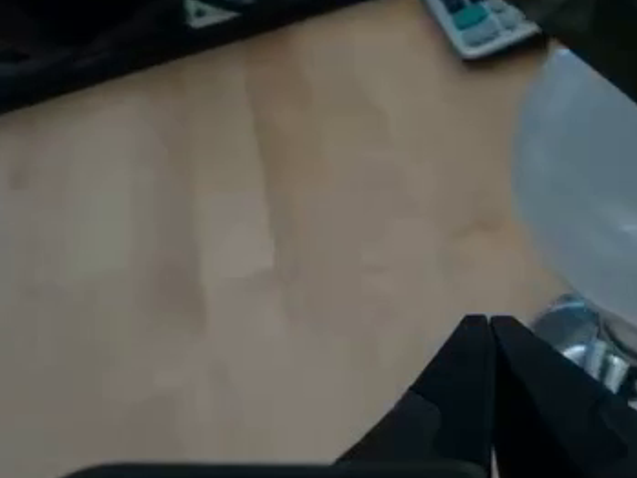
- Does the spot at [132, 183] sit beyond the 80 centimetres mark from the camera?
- no
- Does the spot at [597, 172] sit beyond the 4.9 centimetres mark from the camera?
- yes
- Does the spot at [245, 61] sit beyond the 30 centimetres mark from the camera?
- yes
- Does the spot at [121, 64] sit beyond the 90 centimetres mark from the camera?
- no
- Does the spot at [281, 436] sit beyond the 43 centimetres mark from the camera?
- no
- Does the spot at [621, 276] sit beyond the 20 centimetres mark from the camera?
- no
